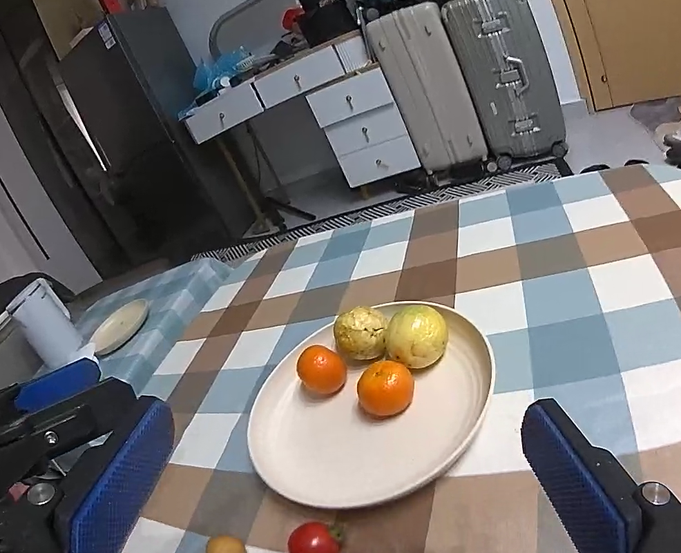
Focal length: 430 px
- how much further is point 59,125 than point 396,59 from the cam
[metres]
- Around 0.60 m.
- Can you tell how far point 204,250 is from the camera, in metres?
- Around 2.31 m.
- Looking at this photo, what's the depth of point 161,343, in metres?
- Around 0.86 m.
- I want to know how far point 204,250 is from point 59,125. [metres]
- Around 1.30 m.
